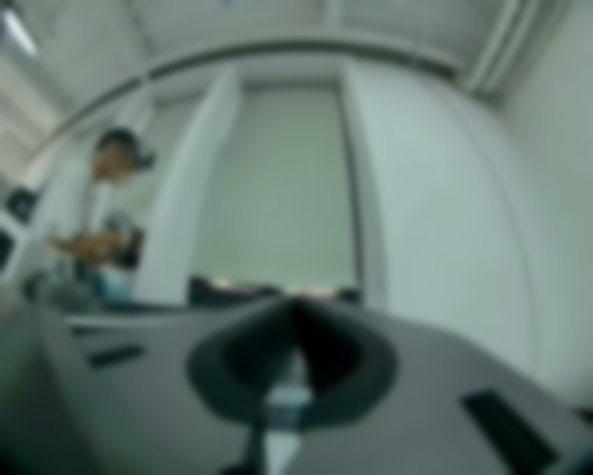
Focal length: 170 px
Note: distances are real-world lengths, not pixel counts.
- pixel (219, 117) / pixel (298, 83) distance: 26.1 inches.
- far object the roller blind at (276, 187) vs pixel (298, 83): Pixel (298, 83).
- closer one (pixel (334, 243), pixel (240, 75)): Pixel (334, 243).
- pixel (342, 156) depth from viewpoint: 31.8 inches.
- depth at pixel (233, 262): 27.3 inches.
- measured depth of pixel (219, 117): 30.7 inches.
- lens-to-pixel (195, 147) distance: 25.2 inches.
